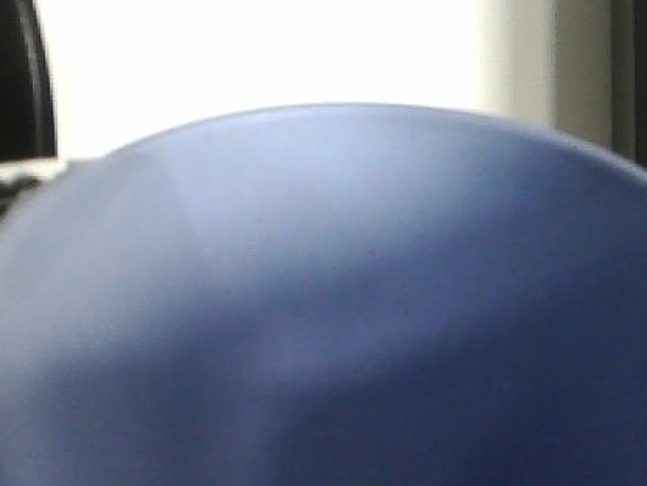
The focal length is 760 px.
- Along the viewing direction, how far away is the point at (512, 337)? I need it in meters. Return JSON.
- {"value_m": 0.115}
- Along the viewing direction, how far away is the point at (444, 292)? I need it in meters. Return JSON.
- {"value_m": 0.120}
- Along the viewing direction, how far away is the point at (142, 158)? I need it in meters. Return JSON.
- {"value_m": 0.105}
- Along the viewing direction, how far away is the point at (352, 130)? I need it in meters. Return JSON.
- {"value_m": 0.113}
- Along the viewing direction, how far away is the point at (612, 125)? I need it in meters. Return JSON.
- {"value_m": 0.337}
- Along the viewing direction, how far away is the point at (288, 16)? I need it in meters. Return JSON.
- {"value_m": 0.383}
